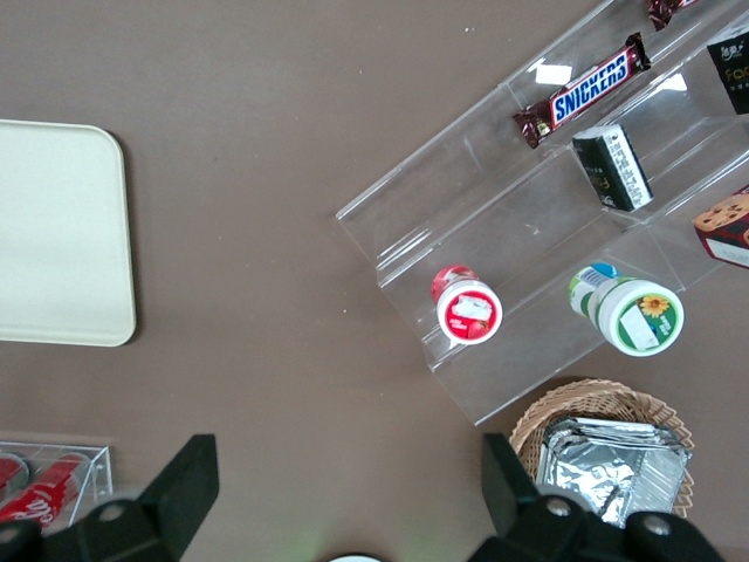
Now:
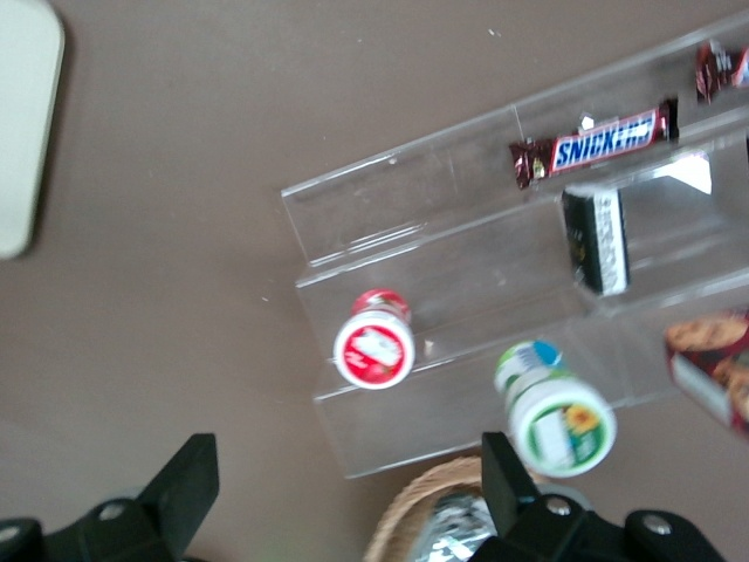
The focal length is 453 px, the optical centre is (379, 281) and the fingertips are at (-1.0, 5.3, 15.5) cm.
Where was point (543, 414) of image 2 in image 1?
[625, 310]
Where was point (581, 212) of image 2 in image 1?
[595, 150]
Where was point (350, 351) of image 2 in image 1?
[452, 319]
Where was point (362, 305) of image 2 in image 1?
[440, 283]
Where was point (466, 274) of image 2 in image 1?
[514, 232]
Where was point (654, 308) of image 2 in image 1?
[678, 207]
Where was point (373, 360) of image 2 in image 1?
[472, 319]
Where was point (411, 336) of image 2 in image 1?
[494, 292]
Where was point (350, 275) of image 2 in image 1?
[421, 263]
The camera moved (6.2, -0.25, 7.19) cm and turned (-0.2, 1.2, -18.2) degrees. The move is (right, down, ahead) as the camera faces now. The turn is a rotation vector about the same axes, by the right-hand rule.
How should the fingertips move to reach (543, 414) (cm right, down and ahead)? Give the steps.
In image 1: (625, 310)
Lens distortion: small
Corrected for the turn = (625, 310) rotated by (0.2, -1.2, 18.2) degrees = (592, 381)
Shift in x = 592 - 543 = 49 px
Pixels from centre = 592 - 379 = 213 px
Depth = (focal length · move right - pixels from centre · move ahead) / shift = (453 · 6.2 - 213 · 7.19) / 49 = (2808.6 - 1531.47) / 49 = 1277.13 / 49 = 26.1 cm
Right of the camera = (x - centre x) · depth / focal length = (543 - 379) · 26.1 / 453 = 9.4 cm
Down from the camera = (y - centre y) · depth / focal length = (414 - 281) · 26.1 / 453 = 7.7 cm
From the fingertips = (right, down, depth) - fingertips = (9.4, 7.7, 26.1) - (-1.0, 5.3, 15.5) = (10.4, 2.4, 10.6) cm
If I closed now, would that point be between the fingertips? no
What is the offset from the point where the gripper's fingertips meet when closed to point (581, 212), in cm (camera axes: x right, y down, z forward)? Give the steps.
In image 1: (595, 150)
Lens distortion: small, but the shift is too small to rely on once the turn is undone
Depth by eye ≈ 32.3 cm
Right of the camera = (x - centre x) · depth / focal length = (581 - 379) · 32.3 / 453 = 14.4 cm
Down from the camera = (y - centre y) · depth / focal length = (212 - 281) · 32.3 / 453 = -4.9 cm
From the fingertips = (right, down, depth) - fingertips = (14.4, -4.9, 32.3) - (-1.0, 5.3, 15.5) = (15.4, -10.2, 16.8) cm
If I closed now, would that point be between the fingertips? no
